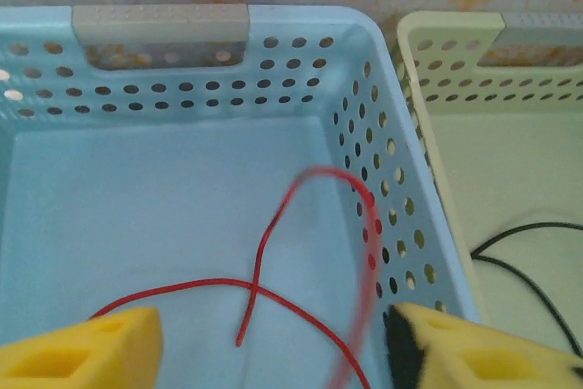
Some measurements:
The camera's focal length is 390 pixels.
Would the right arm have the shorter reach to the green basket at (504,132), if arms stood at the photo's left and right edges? yes
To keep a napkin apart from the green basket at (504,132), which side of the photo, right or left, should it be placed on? left
